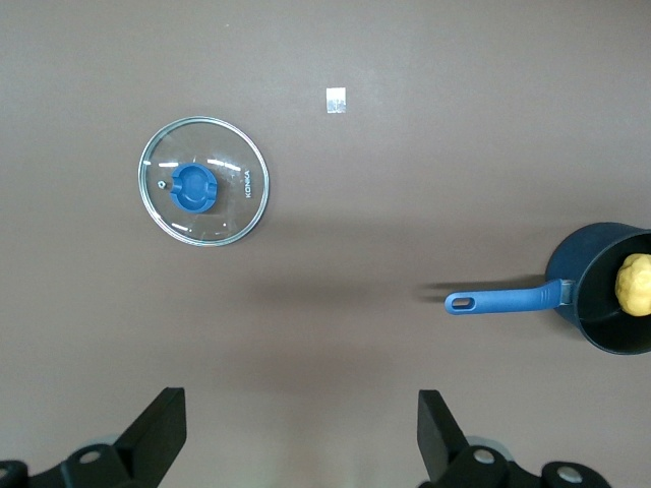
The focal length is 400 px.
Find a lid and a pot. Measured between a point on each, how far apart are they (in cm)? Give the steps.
Lid: at (203, 192), depth ≈ 48.9 cm
Pot: at (600, 324), depth ≈ 56.3 cm
Gap across the image ≈ 57.5 cm
Depth gap = 56.3 - 48.9 = 7.4 cm
Straight-line distance = √(gap across the image² + depth gap²) = √(57.5² + 7.4²) = 58.0 cm
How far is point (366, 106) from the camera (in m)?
0.508
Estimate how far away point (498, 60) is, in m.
0.498
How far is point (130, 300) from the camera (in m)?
0.567
